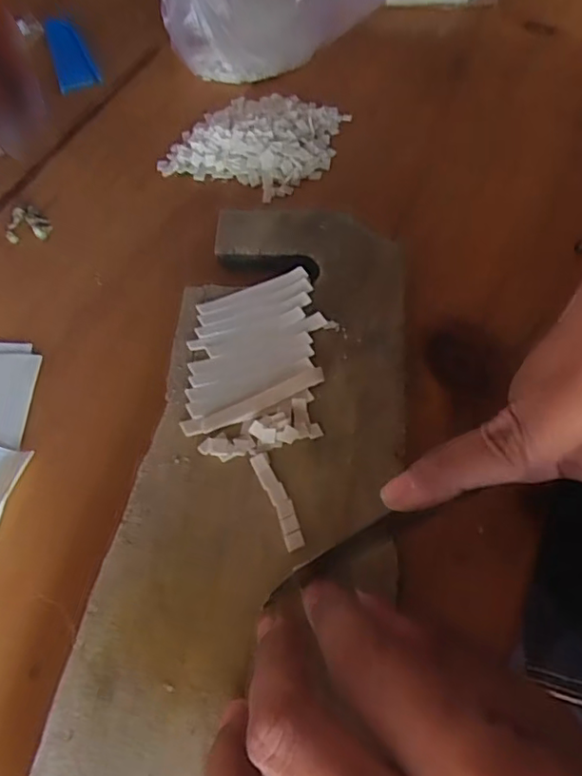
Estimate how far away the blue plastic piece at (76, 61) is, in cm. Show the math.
Endpoints: (61, 18), (81, 90)
Actual span: about 5.1 cm
Apparent span = sqrt((81 - 61)^2 + (90 - 18)^2) = 75 px
Focal length: about 600 px
Distance from the camera = focal length * actual span / apparent span = 600 * 5.1 / 75 = 40.8 cm
